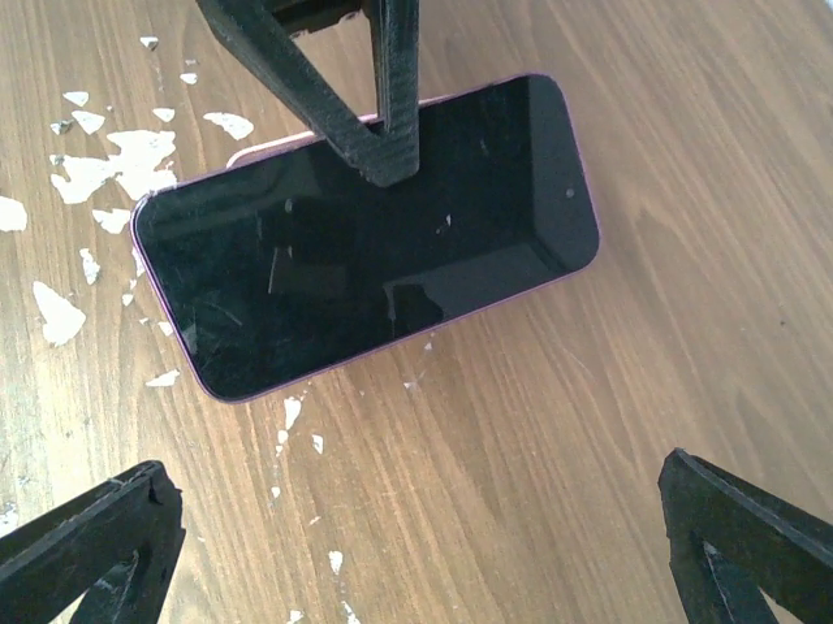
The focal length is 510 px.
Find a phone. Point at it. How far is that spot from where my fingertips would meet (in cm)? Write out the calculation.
Where the fingertips would meet: pixel (421, 488), depth ≈ 9.6 cm
Phone: pixel (290, 267), depth ≈ 16.0 cm
Forward = object depth - fingertip depth = 16.0 - 9.6 = 6.4 cm
Right of the fingertips ≈ -4.0 cm
Down from the fingertips ≈ -4.8 cm
Distance = √(forward² + right² + down²) = √(6.4² + (-4.0)² + (-4.8)²) = 8.9 cm
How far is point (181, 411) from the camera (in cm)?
22.5
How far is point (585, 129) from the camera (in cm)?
30.4
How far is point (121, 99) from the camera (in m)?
0.274
